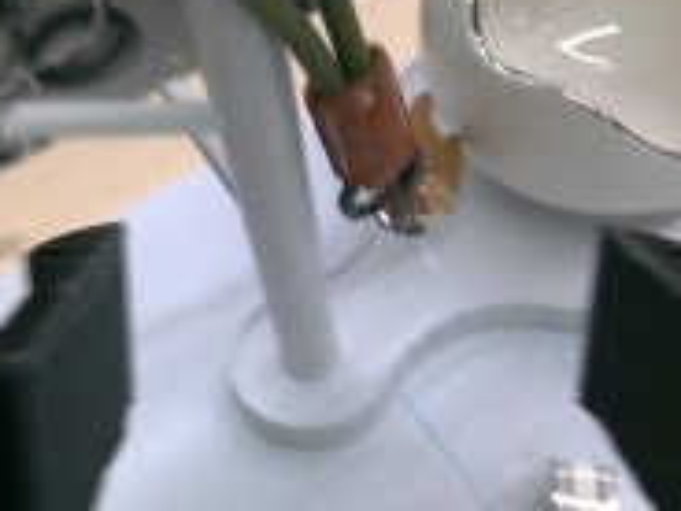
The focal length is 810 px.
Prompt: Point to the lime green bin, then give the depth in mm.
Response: I don't see a lime green bin.

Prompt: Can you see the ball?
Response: No.

Prompt: How much further away from here is pixel (353, 161) than pixel (35, 131), in mm?
Response: Behind pixel (35, 131), at a greater camera distance, sits pixel (353, 161), by 34 millimetres.

Prompt: Which one is less deep in the scene, pixel (194, 112) or the white stand seen at (286, 198)?
Response: Depth-wise, of pixel (194, 112) and the white stand seen at (286, 198), the nearer is pixel (194, 112).

Prompt: Give me the range from the camera to pixel (653, 390). Answer in mm.
Response: From where the picture was taken, pixel (653, 390) is about 93 millimetres away.

